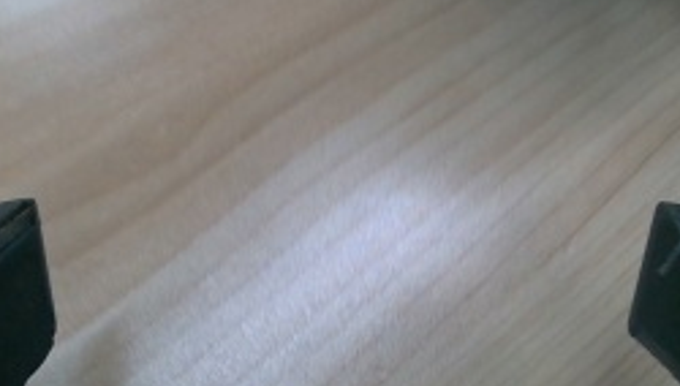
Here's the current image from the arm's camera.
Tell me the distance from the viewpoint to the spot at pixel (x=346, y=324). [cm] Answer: 11.4 cm
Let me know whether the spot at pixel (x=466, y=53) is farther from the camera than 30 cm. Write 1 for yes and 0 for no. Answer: 0
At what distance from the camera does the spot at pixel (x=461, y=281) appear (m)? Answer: 0.121 m
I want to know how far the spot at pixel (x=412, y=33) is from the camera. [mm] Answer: 156 mm
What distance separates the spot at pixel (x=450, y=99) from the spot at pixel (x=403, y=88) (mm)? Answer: 11 mm
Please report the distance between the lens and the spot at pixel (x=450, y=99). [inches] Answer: 5.7 in
